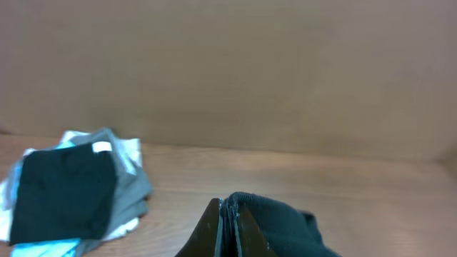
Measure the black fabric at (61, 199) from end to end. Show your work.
Real size ≈ 18.7 cm
Opposite edges: (58, 149), (65, 238)
Apparent size = √((65 − 58)² + (238 − 149)²) = 89 px
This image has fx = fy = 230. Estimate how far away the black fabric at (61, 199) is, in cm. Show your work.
Depth = focal length × real size ÷ apparent size = 230 × 18.7 ÷ 89 = 48.3 cm
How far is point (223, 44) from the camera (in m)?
0.482
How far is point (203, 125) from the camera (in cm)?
68.0
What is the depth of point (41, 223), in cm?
43.6
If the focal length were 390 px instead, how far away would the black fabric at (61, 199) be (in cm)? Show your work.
Depth = focal length × real size ÷ apparent size = 390 × 18.7 ÷ 89 = 81.9 cm
